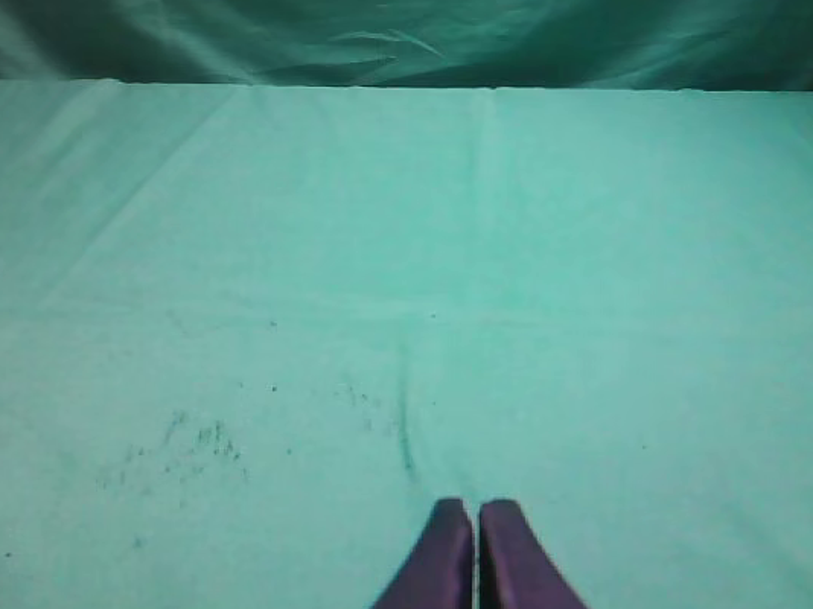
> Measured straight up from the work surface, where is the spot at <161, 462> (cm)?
0.0 cm
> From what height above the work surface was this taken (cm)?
23.8 cm
